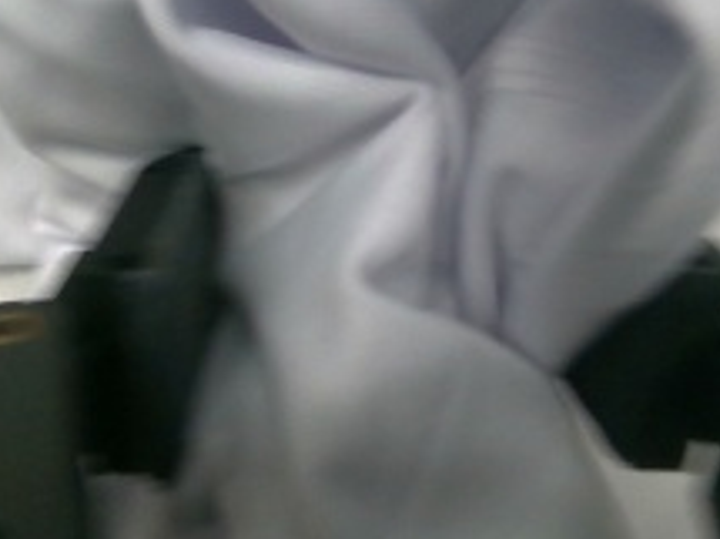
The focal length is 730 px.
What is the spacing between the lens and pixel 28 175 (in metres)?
0.10

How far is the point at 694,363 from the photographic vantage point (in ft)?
0.27

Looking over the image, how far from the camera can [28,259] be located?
0.11m

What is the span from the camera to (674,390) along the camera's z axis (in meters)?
0.08
